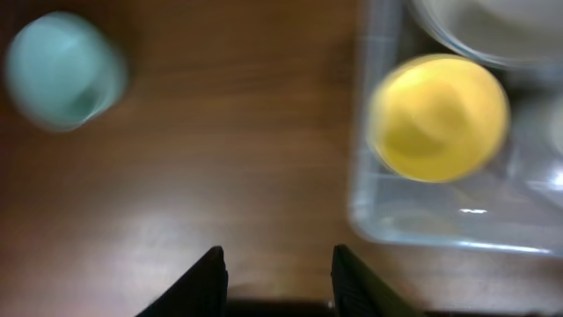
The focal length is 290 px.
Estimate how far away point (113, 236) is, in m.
0.43
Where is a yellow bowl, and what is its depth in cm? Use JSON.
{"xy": [438, 106], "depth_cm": 31.0}
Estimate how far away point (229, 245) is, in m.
0.41
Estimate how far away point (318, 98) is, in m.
0.34
